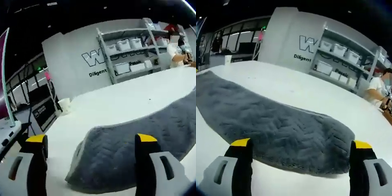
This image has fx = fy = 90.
sensor-to-point at column 152, row 87 distance:
0.47 meters
the point at column 60, row 78 compared to the point at column 28, row 76, nearer:
the point at column 60, row 78
the point at column 107, row 163 range from camera:
0.13 meters
the point at column 86, row 76 camera range:
2.48 meters
the point at column 145, row 35 camera distance:
2.13 meters
range to the point at column 99, row 145:
0.18 meters
